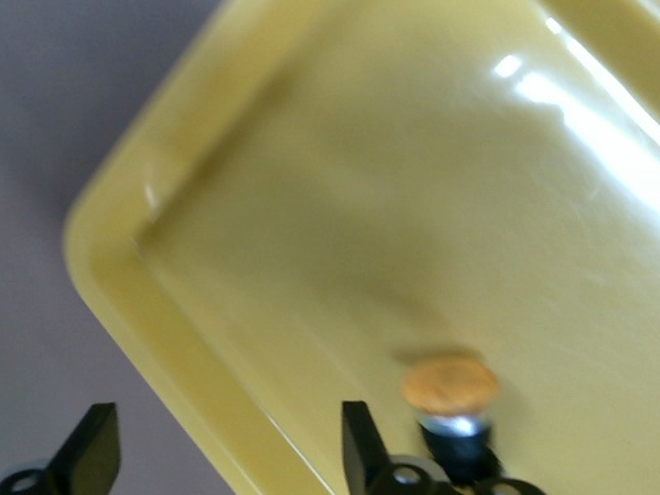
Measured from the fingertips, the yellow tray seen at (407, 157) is 12.6 centimeters away.
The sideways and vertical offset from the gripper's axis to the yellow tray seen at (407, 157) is 7.2 centimeters right and 8.6 centimeters up.
